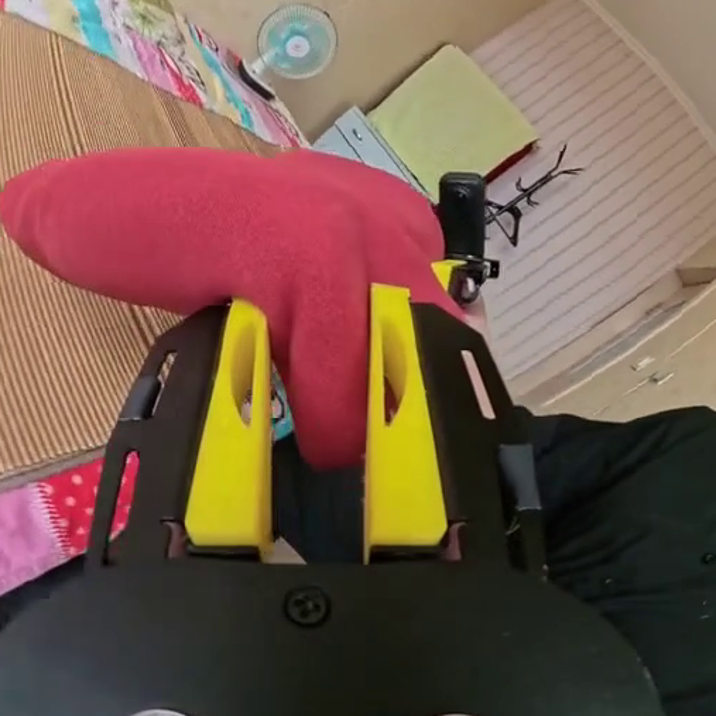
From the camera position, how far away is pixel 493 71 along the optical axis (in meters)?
2.406

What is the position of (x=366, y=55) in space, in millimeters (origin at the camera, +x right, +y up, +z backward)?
(83, 1829, -1990)

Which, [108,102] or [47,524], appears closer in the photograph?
[47,524]

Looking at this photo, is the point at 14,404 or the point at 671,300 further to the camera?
the point at 671,300

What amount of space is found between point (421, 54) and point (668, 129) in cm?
195.9

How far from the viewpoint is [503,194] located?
8.423ft

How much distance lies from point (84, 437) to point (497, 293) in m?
2.823

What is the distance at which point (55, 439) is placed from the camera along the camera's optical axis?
0.296m

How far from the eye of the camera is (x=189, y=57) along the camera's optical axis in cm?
105.3

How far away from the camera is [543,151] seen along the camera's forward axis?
2.435 meters

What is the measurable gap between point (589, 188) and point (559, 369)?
131.9 cm

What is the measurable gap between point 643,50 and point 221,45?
121.91 inches

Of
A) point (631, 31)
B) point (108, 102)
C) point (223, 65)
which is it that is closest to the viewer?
point (108, 102)

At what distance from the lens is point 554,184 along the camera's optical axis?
2.469 metres

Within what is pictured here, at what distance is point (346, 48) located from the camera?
6.093 feet

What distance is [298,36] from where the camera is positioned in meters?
1.340

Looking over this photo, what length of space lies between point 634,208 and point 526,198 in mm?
841

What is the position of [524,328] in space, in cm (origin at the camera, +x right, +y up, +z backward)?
(122.6, 19.1, -280.6)

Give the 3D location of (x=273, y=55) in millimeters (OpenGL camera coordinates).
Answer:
(-364, 1333, -1417)

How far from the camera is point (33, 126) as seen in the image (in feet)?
1.292

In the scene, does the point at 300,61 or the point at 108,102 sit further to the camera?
the point at 300,61

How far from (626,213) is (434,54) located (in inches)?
70.13

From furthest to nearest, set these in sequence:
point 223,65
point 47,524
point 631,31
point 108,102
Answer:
1. point 631,31
2. point 223,65
3. point 108,102
4. point 47,524
